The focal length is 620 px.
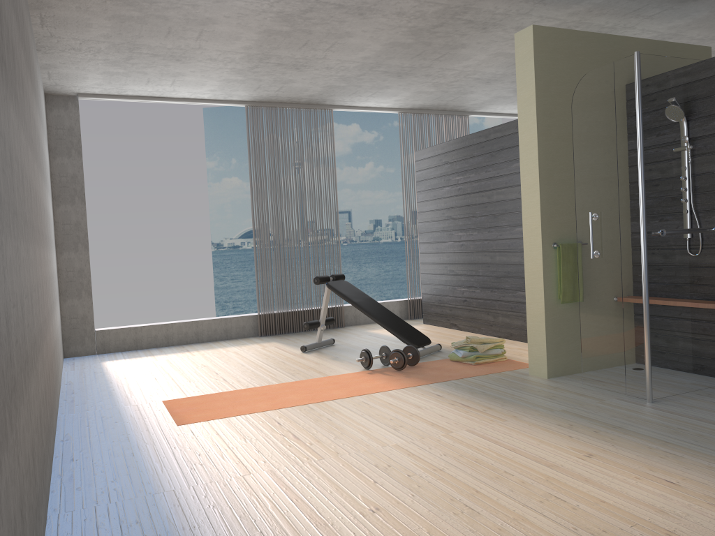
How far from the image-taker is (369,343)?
253 inches

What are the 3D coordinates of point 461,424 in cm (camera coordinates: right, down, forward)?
(58, 88, 347)

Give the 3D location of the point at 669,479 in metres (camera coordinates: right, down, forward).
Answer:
(1.29, 0.87, 2.56)

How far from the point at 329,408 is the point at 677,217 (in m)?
2.45

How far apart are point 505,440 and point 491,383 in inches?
49.4

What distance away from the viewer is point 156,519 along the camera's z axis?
244 centimetres

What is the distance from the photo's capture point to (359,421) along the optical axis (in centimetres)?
364

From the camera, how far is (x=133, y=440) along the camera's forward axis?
11.5 feet

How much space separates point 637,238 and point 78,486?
3290mm

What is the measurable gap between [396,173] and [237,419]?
33.6 m

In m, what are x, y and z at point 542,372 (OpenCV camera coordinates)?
(1.34, 0.76, 4.49)

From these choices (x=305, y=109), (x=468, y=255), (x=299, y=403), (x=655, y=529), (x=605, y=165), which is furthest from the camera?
(x=305, y=109)

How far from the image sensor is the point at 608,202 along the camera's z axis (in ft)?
12.7

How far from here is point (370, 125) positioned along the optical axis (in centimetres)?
3672

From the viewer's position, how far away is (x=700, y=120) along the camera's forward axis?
3.84 metres

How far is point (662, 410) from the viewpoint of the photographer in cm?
352

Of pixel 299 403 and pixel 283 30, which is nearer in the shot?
pixel 299 403

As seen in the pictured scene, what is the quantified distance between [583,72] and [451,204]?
8.59ft

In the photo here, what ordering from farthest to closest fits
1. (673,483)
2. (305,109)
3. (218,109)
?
(218,109)
(305,109)
(673,483)

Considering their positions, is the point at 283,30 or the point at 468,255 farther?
the point at 468,255

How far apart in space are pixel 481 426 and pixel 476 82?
4618mm

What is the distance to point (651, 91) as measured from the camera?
3660mm

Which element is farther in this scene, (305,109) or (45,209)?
(305,109)
